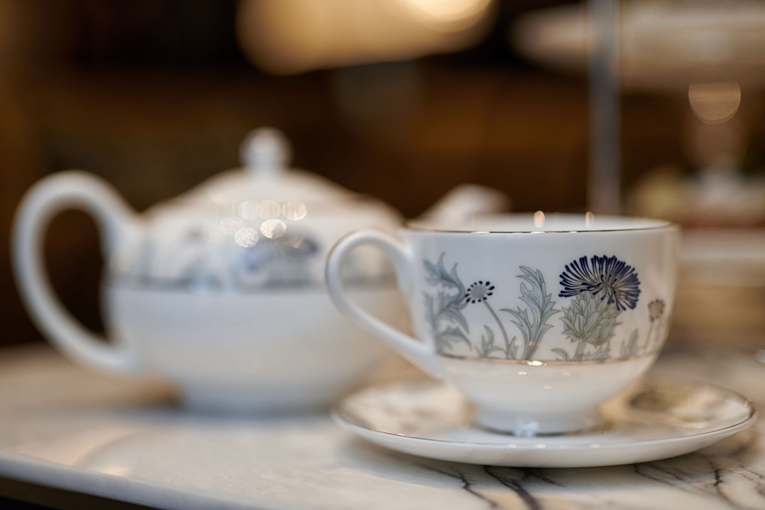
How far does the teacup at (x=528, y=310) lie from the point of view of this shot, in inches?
16 inches
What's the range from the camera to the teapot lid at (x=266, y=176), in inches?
21 inches
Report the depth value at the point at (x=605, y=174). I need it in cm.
72 centimeters
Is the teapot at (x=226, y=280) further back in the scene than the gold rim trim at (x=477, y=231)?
Yes
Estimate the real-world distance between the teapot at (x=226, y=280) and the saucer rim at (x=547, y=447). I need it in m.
0.16 meters
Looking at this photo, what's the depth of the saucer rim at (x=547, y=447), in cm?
40 centimeters
